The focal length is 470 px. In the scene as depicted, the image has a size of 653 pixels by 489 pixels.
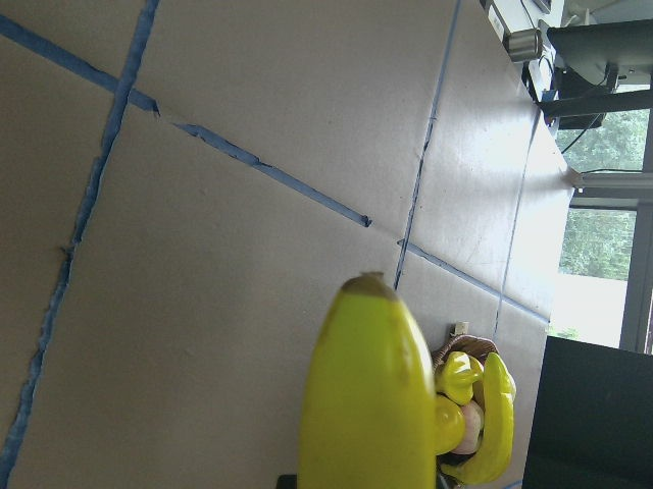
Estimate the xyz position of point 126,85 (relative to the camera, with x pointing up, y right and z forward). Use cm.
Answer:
(10.7, -13.2, 31.1)

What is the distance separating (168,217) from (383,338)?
0.704 ft

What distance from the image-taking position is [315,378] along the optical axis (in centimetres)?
18.1

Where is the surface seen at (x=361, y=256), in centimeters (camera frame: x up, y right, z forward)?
(-1.0, 3.9, 53.9)

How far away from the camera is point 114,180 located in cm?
31.1

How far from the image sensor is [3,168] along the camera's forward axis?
0.26m

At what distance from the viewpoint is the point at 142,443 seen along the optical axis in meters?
0.34

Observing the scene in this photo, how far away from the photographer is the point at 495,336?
914mm

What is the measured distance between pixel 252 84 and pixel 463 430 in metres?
0.49

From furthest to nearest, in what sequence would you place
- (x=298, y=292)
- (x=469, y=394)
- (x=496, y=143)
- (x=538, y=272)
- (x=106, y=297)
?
(x=538, y=272), (x=496, y=143), (x=469, y=394), (x=298, y=292), (x=106, y=297)

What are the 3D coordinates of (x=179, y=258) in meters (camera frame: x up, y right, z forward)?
(-0.008, -0.110, 0.354)

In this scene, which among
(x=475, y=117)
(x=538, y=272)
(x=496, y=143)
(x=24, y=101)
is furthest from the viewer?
(x=538, y=272)

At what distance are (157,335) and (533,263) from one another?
3.058ft

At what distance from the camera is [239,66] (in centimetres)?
38.1

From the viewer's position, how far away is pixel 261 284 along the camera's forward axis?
423 mm

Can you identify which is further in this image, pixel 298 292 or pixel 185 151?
pixel 298 292

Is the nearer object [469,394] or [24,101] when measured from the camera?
[24,101]

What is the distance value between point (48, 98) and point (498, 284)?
31.90 inches

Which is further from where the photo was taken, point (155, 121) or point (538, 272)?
point (538, 272)

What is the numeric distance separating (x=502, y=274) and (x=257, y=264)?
63.8cm

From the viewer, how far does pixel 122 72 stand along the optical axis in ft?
1.01

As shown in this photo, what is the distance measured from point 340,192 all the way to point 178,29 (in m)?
0.22

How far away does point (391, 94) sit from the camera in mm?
554
